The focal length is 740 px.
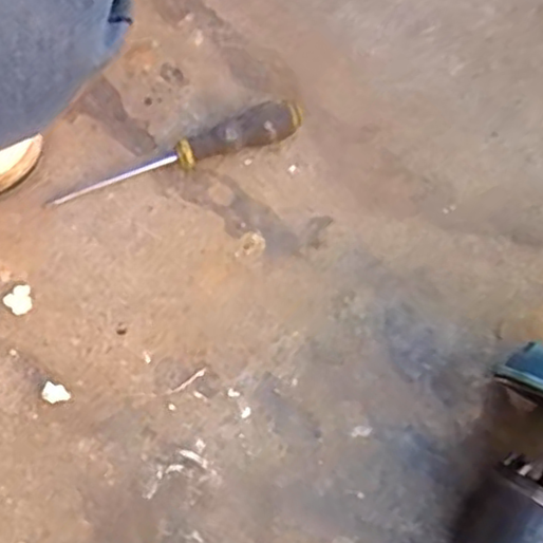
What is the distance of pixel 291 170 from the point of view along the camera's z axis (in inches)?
21.49

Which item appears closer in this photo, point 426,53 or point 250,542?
point 250,542

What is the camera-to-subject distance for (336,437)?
48.6 centimetres

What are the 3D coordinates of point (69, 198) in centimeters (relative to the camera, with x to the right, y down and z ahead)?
(-14.5, -5.3, 52.7)

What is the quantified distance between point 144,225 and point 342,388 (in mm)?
181

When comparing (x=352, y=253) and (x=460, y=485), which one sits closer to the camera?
(x=460, y=485)

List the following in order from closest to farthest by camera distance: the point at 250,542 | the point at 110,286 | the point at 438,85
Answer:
the point at 250,542, the point at 110,286, the point at 438,85

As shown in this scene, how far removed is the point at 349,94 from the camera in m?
0.58

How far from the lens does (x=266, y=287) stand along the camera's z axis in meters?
0.52

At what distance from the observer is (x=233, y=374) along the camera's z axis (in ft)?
1.63

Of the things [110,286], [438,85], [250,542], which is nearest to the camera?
[250,542]

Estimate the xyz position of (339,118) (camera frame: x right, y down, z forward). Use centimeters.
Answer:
(5.2, -11.7, 57.0)

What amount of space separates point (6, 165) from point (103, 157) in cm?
7.3

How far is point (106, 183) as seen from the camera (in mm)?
534

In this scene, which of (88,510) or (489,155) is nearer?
(88,510)

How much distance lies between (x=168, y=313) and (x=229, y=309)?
0.140 feet

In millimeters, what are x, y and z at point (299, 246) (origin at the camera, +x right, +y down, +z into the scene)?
(20, -18, 529)

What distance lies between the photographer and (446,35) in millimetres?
596

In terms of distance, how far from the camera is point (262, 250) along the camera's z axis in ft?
1.73

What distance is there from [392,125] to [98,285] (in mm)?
252

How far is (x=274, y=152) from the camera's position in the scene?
549 mm

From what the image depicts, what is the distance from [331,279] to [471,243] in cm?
10.4

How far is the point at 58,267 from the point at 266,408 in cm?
17.6
